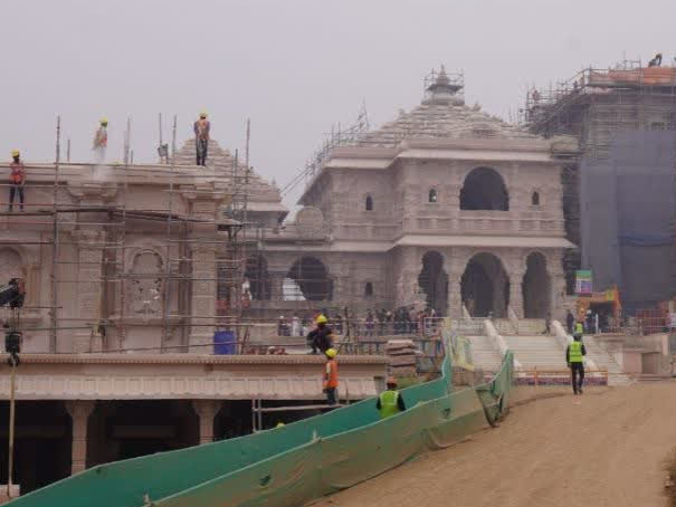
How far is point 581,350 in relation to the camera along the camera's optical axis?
28.1 meters

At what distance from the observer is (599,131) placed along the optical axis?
5879cm

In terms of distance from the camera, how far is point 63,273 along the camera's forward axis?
30491 millimetres

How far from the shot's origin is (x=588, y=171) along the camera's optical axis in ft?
180

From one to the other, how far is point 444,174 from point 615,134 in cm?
817

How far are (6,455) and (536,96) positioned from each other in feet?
147

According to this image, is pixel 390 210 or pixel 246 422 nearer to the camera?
pixel 246 422

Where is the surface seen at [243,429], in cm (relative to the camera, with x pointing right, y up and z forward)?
(-237, -438, 3086)

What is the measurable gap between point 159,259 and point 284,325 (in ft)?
47.4

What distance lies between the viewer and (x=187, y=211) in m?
31.6

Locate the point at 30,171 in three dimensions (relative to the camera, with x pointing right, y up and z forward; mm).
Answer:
(-7631, 2039, 30537)

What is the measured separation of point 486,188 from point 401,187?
6.47 m

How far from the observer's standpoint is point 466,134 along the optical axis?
57197mm

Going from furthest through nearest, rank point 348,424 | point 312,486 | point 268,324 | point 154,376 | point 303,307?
point 303,307 → point 268,324 → point 154,376 → point 348,424 → point 312,486

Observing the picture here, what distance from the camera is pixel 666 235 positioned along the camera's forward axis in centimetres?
5577

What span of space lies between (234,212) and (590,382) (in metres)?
19.1

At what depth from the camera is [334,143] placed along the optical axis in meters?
67.8

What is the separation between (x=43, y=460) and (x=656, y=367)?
20.2m

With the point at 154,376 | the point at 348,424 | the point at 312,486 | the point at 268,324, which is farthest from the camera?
the point at 268,324

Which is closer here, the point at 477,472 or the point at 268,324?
the point at 477,472

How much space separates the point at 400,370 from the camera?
34515 mm

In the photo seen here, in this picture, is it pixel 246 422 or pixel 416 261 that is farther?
pixel 416 261

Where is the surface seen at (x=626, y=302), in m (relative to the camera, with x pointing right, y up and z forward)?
(12.83, -2.16, 55.38)
